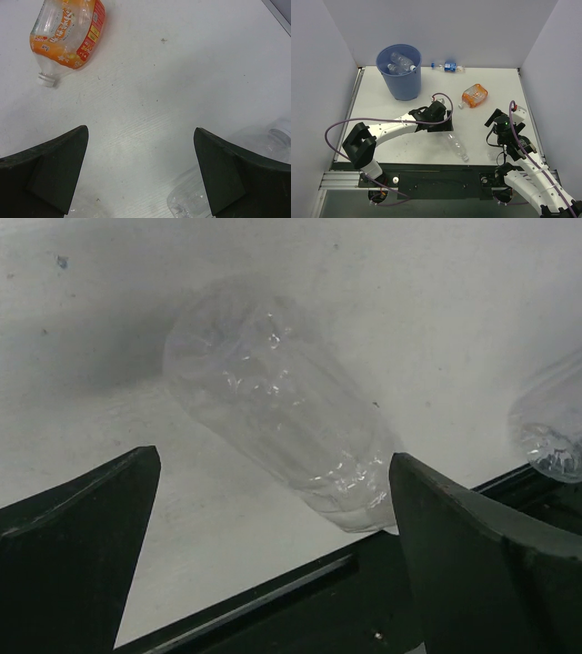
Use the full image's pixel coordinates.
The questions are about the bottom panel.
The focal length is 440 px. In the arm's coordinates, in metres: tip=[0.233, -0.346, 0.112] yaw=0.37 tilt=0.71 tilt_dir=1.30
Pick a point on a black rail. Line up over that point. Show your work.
Black rail: at (268, 606)
Going straight down, the gripper lands at: (200, 391)
Gap right in the image ≈ 0.042 m
Gap up in the image ≈ -0.168 m
Image right, in the arm's axes = (cos(yaw), sin(yaw)) = (cos(0.37), sin(0.37)) = (0.932, 0.362)
Image up, in the arm's axes = (-sin(yaw), cos(yaw)) = (-0.362, 0.932)
Move = gap right × image right + gap up × image up = 0.042 × (0.932, 0.362) + (-0.168) × (-0.362, 0.932) = (0.100, -0.141) m
Target = tip + move = (0.233, -0.346) + (0.100, -0.141) = (0.333, -0.487) m
Length of the move = √(0.100² + (-0.141)²) = 0.173 m
Lined up before moving (within 0.02 m)? 0.173 ≥ 0.02, so no
